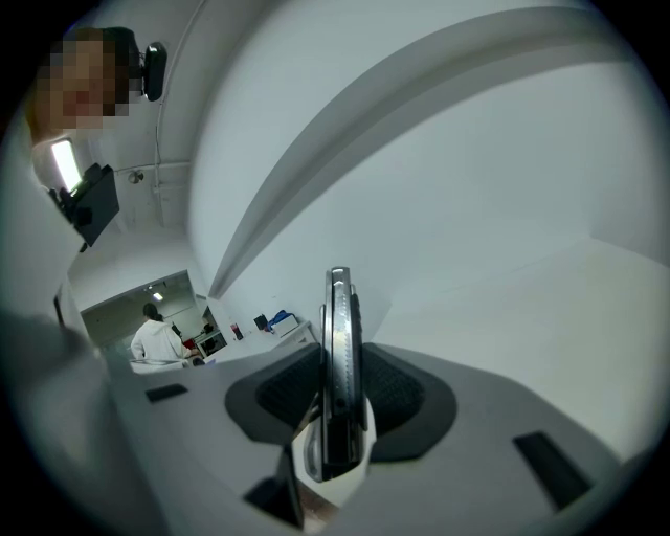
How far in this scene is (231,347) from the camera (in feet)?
3.67

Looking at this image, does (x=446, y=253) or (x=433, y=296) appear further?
(x=433, y=296)

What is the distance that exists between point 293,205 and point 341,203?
0.30 m

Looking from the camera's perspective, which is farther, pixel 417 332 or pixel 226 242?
pixel 226 242

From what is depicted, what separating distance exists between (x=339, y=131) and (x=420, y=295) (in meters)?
0.72

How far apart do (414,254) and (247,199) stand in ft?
2.78

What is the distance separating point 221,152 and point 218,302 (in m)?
2.76

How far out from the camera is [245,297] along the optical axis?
1588 millimetres

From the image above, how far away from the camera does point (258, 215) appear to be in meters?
0.89

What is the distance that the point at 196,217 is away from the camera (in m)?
1.63

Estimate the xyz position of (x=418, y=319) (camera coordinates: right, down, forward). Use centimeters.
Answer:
(25.4, 17.0, 44.6)

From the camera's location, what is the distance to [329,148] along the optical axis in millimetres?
584

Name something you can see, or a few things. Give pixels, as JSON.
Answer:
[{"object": "utility knife", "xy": [338, 356]}]

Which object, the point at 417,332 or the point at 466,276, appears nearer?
the point at 417,332

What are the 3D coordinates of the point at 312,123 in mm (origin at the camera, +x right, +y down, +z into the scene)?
(-82, -483, 426)

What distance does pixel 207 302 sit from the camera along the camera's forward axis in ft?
8.44

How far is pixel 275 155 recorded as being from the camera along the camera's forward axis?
0.55 metres

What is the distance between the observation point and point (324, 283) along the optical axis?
2.728ft
